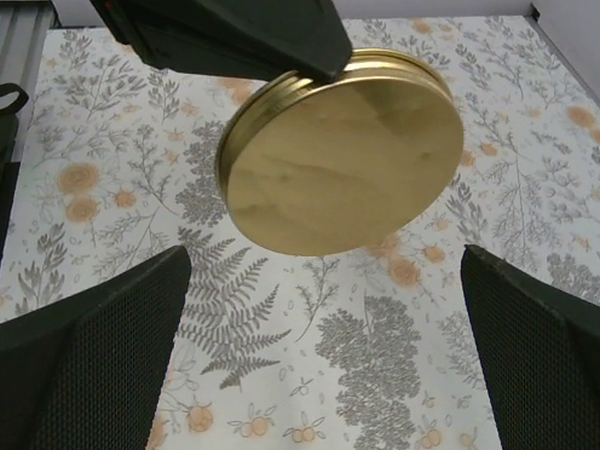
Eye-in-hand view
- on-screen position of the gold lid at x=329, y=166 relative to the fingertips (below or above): above
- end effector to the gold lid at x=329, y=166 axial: 2.3 cm
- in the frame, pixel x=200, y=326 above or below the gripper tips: below
